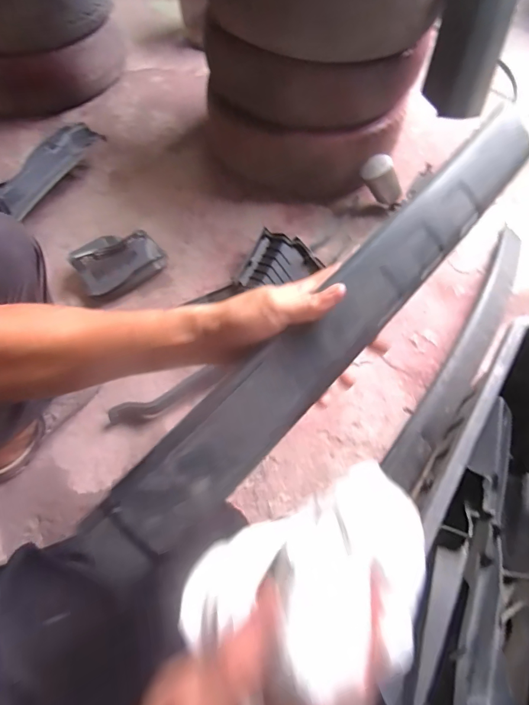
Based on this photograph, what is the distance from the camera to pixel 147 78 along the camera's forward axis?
1.234 m

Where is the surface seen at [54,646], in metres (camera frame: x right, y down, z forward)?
(-0.188, 0.252, 0.401)

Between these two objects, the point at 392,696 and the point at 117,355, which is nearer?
the point at 117,355

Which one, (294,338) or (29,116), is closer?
(294,338)

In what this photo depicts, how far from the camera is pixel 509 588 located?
2.185 feet

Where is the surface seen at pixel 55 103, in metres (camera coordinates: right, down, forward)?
(-0.667, -0.797, 1.118)

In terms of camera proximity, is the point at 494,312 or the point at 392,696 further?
the point at 494,312

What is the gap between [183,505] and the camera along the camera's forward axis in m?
0.333

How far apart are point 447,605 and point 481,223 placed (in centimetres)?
79.8

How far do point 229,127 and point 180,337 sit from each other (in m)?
0.832

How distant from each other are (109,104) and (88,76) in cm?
10.2

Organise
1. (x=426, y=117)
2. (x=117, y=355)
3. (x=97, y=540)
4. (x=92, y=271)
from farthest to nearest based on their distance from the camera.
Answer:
(x=426, y=117) > (x=92, y=271) > (x=117, y=355) > (x=97, y=540)

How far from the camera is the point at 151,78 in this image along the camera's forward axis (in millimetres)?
1236

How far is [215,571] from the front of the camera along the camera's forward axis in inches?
11.24

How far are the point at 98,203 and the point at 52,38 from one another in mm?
558

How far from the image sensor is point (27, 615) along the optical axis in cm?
42.4

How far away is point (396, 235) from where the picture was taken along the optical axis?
0.381 meters

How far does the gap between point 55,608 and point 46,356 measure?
247mm

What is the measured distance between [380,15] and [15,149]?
42.11 inches

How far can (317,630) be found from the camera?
207 mm

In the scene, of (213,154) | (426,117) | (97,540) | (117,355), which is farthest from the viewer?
(426,117)

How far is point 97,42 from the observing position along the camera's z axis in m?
1.069

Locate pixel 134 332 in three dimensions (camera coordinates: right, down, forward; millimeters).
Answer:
(-119, -23, 360)
